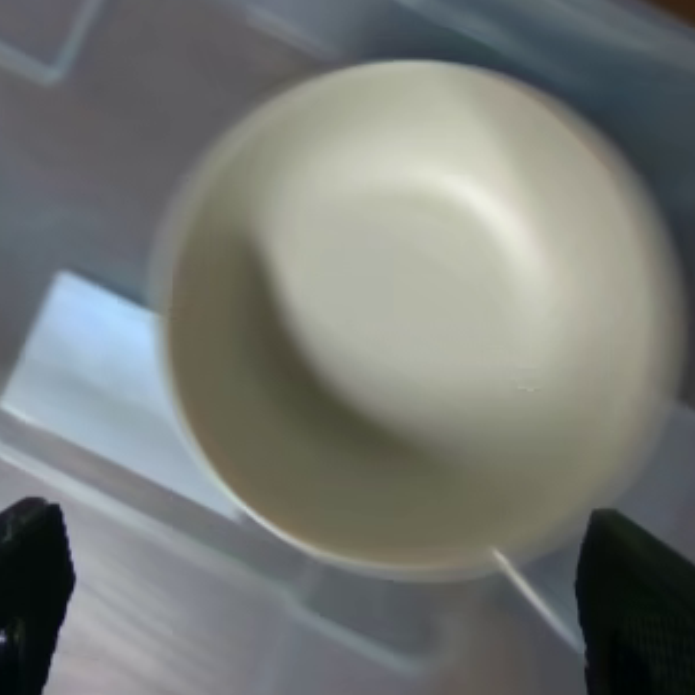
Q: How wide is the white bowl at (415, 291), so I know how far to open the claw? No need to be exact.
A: ~18 centimetres
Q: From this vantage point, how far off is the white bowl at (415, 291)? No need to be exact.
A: ~31 centimetres
